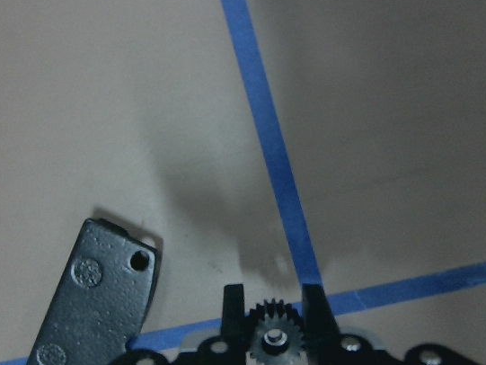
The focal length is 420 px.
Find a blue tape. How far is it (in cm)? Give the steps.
Location: (241, 28)
Edges: (253, 116), (275, 110)
Apparent span = √((275 - 253)² + (116 - 110)²) = 23 px
Physical span ≈ 1.0 cm
Distance = focal length × physical span / apparent span = 420 × 1.0 / 23 = 18.3 cm
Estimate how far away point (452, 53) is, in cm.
17.6
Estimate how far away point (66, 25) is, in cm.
18.8
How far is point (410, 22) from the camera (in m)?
0.176
